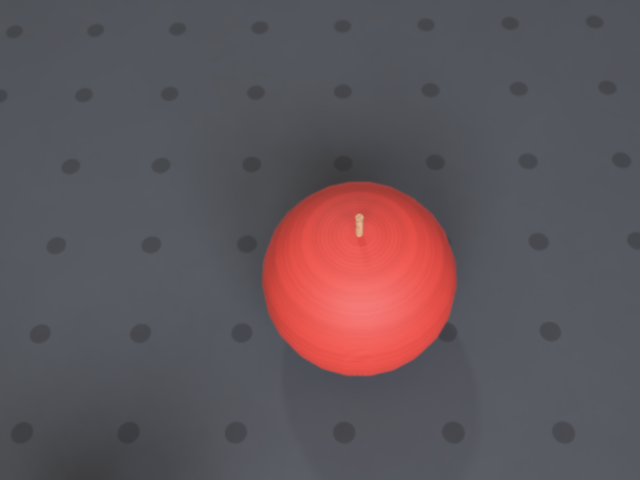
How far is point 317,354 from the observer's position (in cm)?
29.3

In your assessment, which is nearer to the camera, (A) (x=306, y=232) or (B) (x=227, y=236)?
(A) (x=306, y=232)

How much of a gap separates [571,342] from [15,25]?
0.969 ft

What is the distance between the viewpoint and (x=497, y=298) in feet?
1.12

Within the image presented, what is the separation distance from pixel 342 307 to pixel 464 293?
80 millimetres

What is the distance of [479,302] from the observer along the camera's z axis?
0.34 meters

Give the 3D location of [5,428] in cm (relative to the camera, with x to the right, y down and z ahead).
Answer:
(-11.6, 6.9, 32.2)

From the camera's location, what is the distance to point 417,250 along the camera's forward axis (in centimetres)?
28.6

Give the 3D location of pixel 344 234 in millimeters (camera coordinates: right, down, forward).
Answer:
(8, -2, 285)

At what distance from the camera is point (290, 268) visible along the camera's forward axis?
0.946 feet

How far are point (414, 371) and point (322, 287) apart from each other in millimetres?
67

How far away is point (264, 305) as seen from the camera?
343mm

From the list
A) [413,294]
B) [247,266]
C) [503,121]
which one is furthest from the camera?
[503,121]

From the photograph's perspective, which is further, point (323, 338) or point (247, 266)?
point (247, 266)

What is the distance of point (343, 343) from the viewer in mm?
285

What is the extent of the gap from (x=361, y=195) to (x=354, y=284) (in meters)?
0.03

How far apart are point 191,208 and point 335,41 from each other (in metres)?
0.11

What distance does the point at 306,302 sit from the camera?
28.4cm

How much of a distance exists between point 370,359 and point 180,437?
0.08m

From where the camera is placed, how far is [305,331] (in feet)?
0.95

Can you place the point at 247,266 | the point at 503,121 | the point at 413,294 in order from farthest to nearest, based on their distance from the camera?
the point at 503,121, the point at 247,266, the point at 413,294

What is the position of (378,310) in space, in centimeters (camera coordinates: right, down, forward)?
(1.9, 2.3, 28.0)

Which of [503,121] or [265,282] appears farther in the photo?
[503,121]
